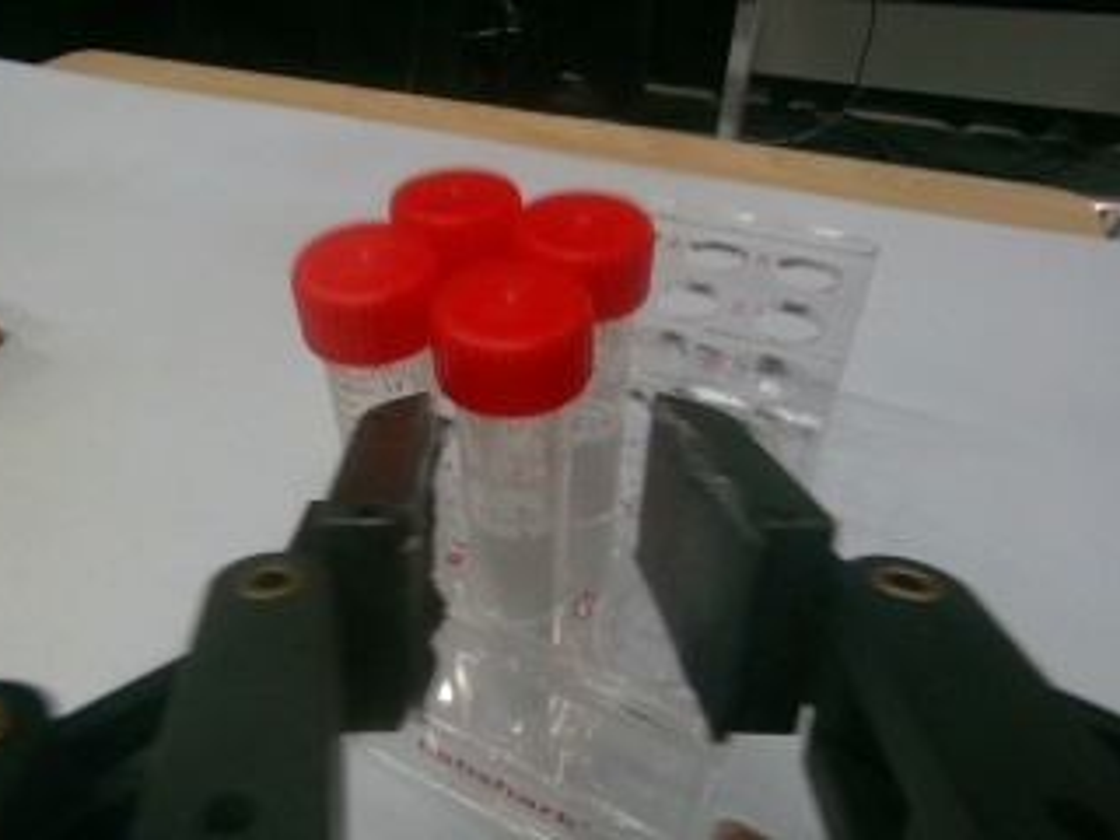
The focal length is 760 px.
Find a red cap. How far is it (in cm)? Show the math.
Location: (365, 271)
Endpoints: (295, 294), (432, 294)
Size in the image = 432 - 295 = 137 px
Physical size ≈ 1.8 cm
Depth = focal length * physical size / size in the image = 760 * 1.8 / 137 = 10.0 cm
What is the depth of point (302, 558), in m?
0.07
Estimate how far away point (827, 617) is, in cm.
7.0
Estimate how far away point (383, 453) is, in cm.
8.2
